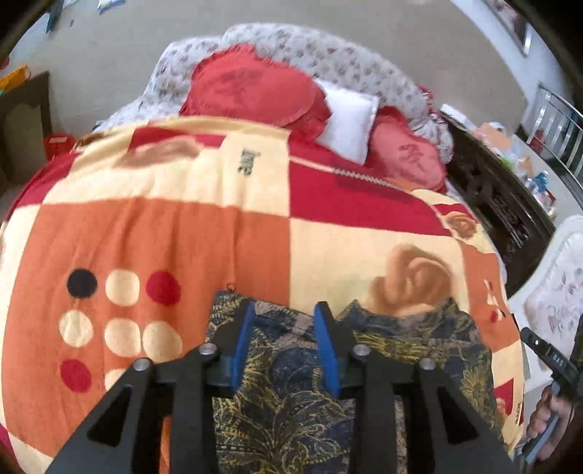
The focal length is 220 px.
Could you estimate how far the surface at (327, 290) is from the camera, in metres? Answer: 0.201 m from the camera.
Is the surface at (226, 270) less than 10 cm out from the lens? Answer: No
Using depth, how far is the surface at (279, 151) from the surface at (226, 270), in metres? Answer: approx 0.219 m
